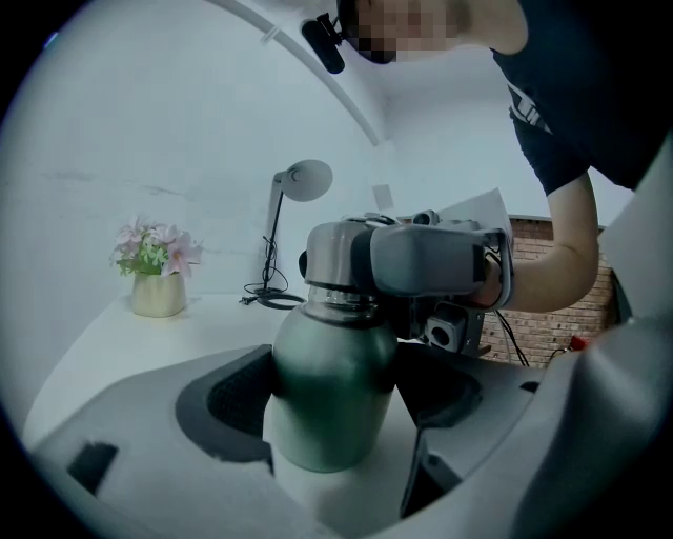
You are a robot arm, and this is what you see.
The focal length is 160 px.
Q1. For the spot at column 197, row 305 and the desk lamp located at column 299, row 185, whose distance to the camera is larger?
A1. desk lamp located at column 299, row 185

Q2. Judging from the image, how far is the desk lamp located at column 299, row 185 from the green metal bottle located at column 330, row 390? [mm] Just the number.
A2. 489

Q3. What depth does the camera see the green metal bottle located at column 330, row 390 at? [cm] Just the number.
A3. 7.5

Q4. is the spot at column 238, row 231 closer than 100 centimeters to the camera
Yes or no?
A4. yes

